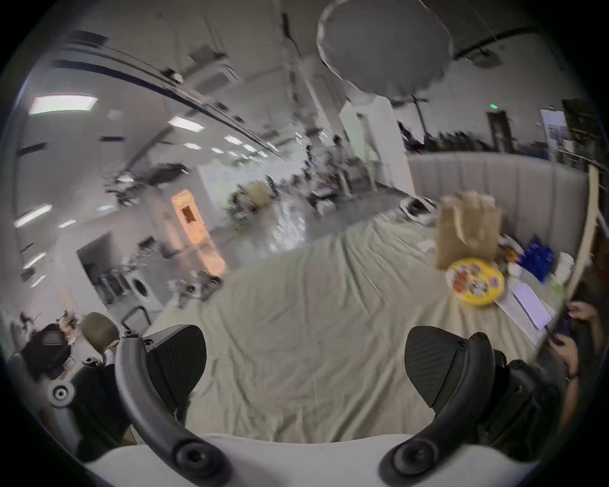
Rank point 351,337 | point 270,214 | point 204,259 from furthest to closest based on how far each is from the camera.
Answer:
1. point 270,214
2. point 204,259
3. point 351,337

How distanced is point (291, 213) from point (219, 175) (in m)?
4.29

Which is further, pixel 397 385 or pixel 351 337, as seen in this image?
pixel 351 337

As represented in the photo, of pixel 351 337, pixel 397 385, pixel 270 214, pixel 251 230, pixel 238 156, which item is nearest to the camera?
pixel 397 385

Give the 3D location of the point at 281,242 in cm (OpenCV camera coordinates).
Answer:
(-38.8, -3.2, 306.5)

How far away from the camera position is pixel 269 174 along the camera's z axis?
23.252ft

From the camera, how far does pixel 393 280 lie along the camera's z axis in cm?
58.8

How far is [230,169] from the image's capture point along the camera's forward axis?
22.098ft

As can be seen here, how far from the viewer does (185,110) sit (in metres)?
3.46

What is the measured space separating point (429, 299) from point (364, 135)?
4.11 m

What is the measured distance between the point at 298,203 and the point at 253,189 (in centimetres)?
273.6

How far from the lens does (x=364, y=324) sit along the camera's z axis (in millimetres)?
478

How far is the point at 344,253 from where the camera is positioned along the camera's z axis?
890 mm

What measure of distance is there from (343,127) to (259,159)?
407.3 cm

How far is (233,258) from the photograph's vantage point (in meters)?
3.31

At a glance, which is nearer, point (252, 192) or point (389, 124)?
point (389, 124)

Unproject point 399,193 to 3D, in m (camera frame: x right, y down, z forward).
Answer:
(1.815, -0.967, 3.054)

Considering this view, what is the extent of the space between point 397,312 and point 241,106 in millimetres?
8297

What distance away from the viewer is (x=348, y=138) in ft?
12.98

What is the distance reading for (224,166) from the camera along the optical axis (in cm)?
664.7

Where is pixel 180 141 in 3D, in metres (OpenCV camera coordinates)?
(-5.134, -4.245, 5.539)

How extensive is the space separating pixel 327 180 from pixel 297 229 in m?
2.07

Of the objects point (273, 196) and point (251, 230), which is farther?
point (273, 196)
